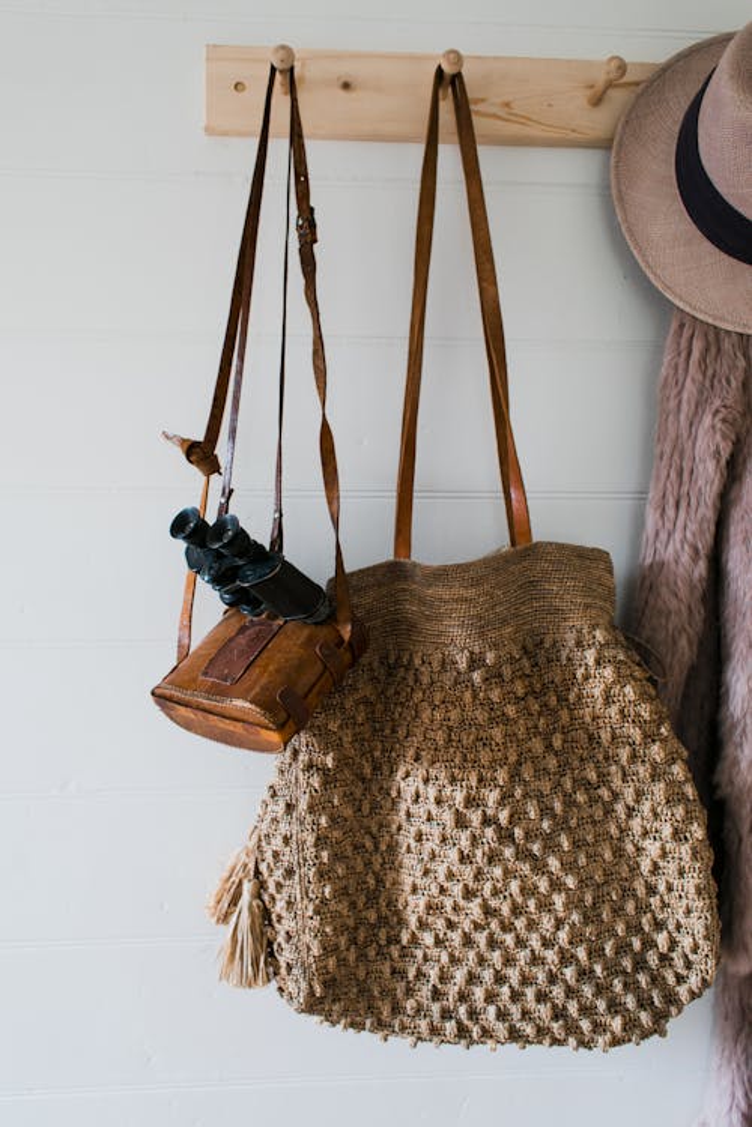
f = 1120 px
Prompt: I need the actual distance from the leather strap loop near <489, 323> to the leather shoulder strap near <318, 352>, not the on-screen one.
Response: 19.8 centimetres

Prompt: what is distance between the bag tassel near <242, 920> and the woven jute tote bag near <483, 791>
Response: 28.7 centimetres

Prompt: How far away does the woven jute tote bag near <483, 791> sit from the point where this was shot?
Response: 113.2 centimetres

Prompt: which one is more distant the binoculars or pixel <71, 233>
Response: pixel <71, 233>

